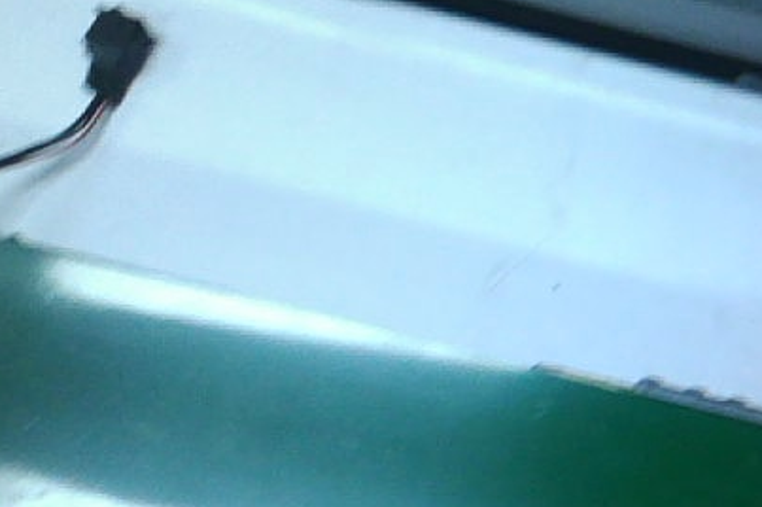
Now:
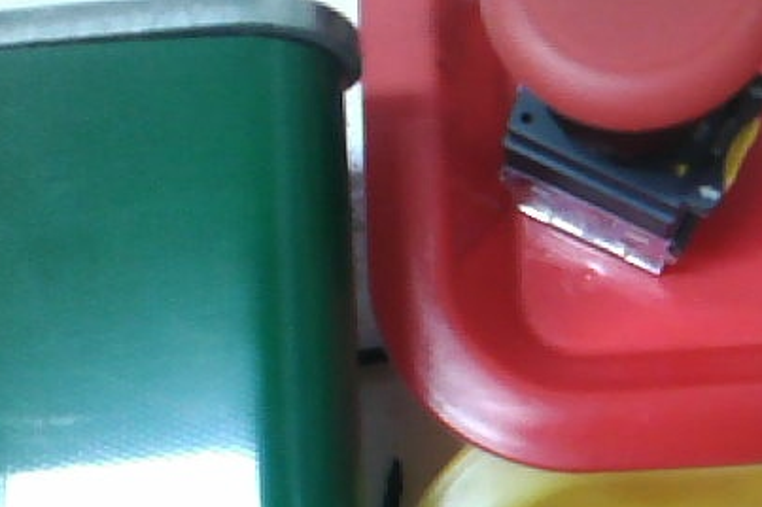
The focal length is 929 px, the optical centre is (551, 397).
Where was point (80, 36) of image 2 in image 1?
out of view
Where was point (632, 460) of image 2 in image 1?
out of view
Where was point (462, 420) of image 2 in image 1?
out of view
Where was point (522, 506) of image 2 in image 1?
out of view
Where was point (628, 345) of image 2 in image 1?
out of view
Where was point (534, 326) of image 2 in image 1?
out of view
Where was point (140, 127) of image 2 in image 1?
out of view
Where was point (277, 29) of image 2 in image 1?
out of view
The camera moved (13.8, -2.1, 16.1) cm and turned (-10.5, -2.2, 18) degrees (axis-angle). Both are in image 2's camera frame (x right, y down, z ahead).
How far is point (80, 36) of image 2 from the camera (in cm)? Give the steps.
Match in image 1: out of view, so can't triangulate
Depth ≈ 12.8 cm
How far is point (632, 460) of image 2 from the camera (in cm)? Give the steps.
Match in image 1: out of view, so can't triangulate
Depth ≈ 15.6 cm
